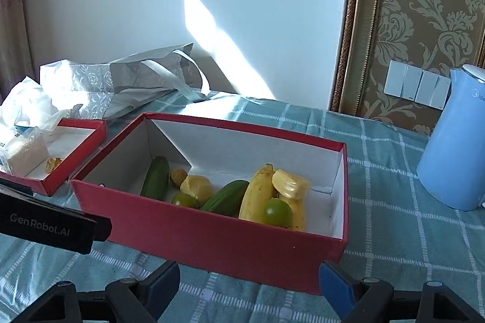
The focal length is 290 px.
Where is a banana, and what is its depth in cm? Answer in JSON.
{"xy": [257, 192], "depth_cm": 36.3}
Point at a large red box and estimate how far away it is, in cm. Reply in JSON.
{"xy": [214, 244], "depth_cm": 28.6}
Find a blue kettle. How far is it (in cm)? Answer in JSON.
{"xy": [478, 139], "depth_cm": 34.8}
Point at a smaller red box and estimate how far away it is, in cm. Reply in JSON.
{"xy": [59, 178], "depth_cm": 41.5}
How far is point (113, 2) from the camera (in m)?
0.728
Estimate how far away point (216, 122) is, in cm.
40.4
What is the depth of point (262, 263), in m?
0.287
